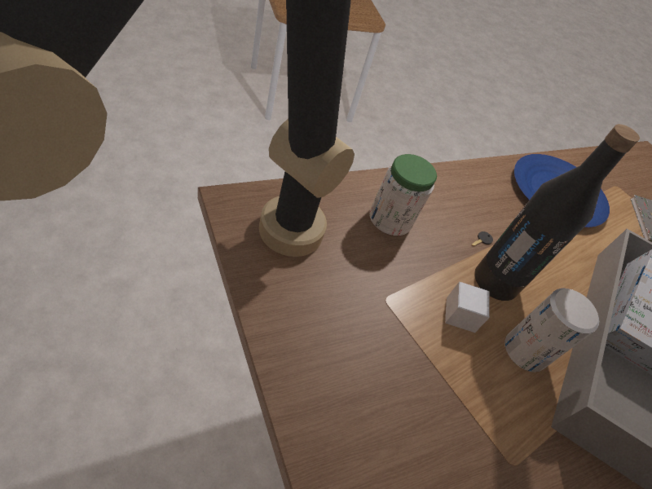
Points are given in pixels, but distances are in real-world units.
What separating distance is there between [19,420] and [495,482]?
1110mm

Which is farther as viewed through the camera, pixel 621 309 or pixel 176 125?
pixel 176 125

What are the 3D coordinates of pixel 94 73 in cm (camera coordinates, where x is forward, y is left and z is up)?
(200.9, 96.5, 71.1)

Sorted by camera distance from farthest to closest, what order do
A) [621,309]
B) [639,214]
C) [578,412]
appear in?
[639,214] → [621,309] → [578,412]

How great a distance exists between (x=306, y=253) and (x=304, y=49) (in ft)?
1.08

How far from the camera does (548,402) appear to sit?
65.7cm

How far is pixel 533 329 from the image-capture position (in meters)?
0.64

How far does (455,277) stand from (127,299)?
1027mm

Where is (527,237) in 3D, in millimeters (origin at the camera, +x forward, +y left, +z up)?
(657, -275, 9)

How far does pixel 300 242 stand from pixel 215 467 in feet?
2.56

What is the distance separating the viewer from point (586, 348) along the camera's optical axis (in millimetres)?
679

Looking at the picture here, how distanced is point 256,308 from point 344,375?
145mm

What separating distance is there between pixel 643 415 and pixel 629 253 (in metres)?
0.29

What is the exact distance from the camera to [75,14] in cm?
22.7

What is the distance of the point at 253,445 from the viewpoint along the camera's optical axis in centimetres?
124.1

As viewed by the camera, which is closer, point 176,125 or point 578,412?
point 578,412

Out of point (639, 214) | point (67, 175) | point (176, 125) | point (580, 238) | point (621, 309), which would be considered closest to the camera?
point (67, 175)

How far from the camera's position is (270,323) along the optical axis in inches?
25.03

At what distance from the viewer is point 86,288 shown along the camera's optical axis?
4.612 ft

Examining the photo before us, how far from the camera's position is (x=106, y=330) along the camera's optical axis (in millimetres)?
1340

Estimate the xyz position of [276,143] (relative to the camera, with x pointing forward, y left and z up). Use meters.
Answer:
(0.603, 0.062, 0.126)

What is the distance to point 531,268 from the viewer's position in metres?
0.69

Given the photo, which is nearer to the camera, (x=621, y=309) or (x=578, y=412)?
(x=578, y=412)
